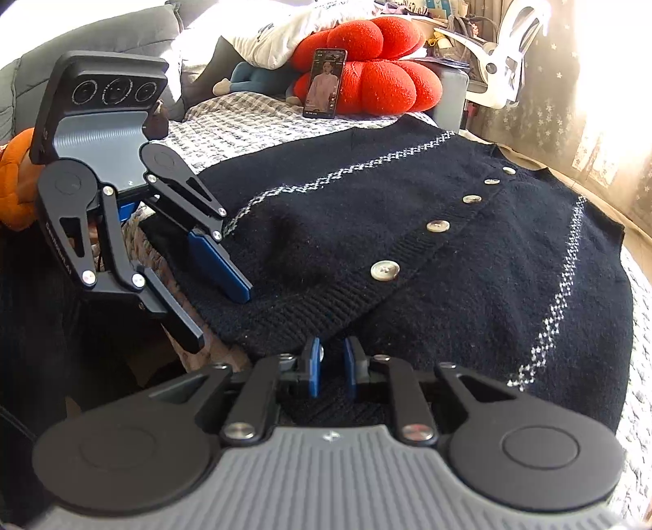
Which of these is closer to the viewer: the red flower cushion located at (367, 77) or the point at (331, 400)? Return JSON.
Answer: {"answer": "point at (331, 400)"}
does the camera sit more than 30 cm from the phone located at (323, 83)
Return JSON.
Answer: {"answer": true}
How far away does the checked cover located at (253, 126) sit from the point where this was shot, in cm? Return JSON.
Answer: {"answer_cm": 54.5}
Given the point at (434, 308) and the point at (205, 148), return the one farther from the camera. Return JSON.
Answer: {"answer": "point at (205, 148)"}
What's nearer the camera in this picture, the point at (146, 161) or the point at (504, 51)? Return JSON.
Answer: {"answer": "point at (146, 161)"}
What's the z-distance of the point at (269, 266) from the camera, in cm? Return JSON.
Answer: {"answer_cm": 20.8}
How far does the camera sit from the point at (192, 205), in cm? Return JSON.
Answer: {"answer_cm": 20.0}
